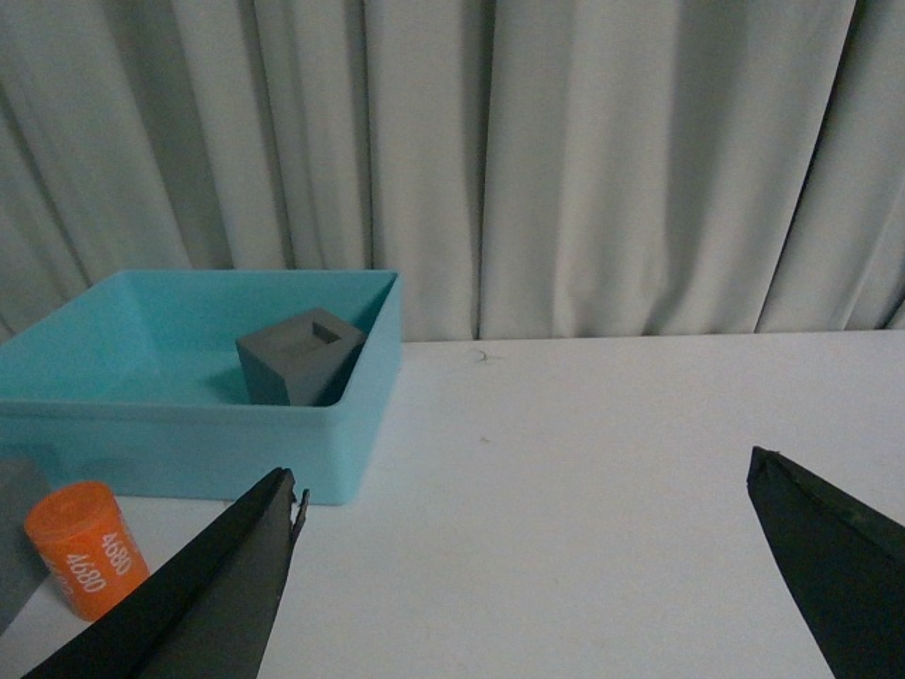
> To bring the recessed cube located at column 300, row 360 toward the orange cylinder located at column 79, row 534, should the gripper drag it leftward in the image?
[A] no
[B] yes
B
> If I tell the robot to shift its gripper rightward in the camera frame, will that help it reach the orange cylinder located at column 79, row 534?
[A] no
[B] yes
A
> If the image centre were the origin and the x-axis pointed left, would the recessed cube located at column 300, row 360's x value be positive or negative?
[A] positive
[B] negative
A
